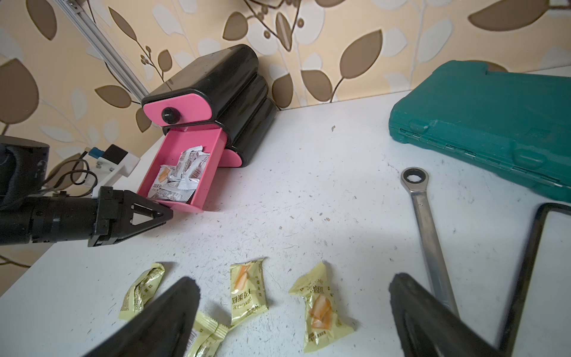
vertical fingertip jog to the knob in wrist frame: up: 1.0 cm
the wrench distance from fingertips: 21.0 cm
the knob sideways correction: left: 23.4 cm
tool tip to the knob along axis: 33.2 cm
